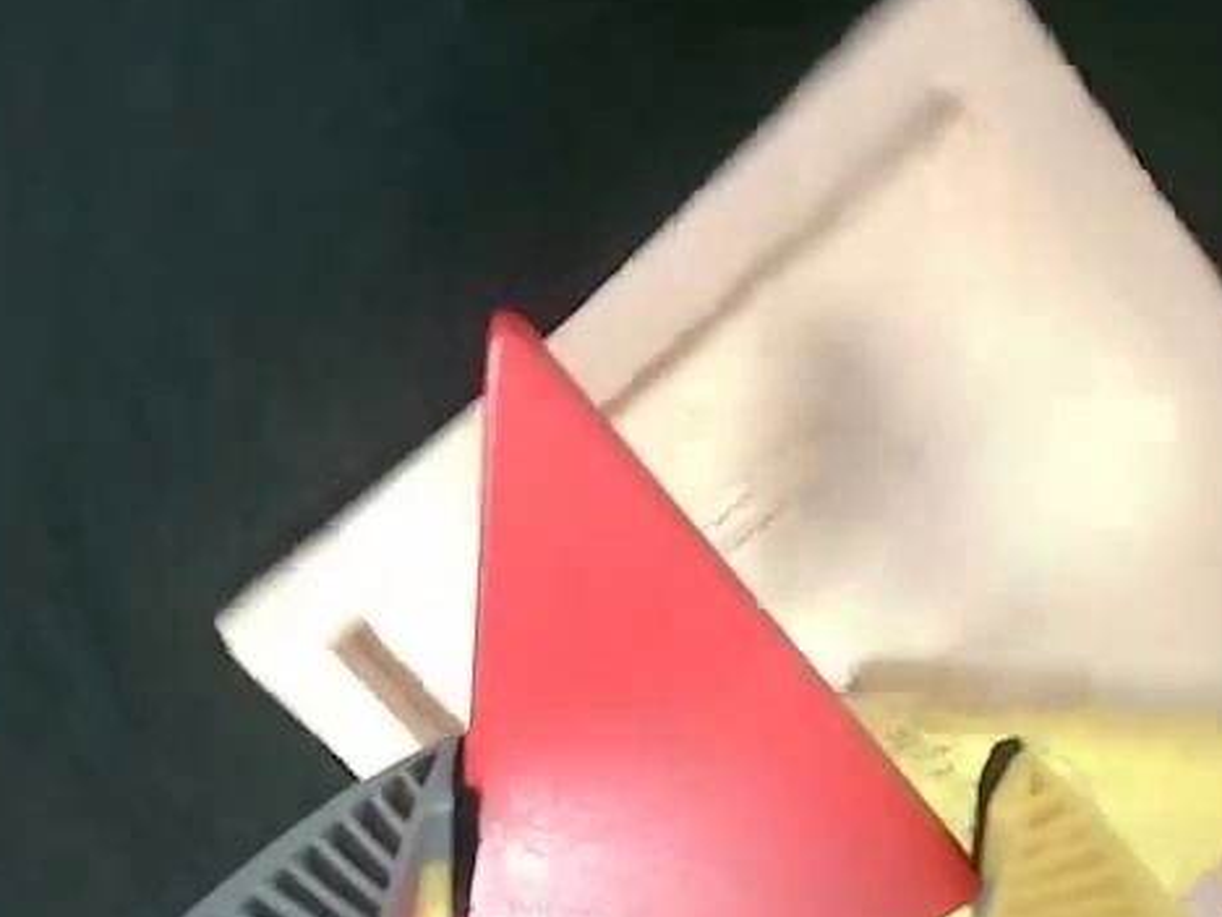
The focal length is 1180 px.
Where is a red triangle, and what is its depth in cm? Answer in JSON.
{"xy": [703, 845], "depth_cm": 12.1}
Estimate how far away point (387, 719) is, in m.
0.157
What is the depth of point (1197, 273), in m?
0.132
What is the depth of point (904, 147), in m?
0.128
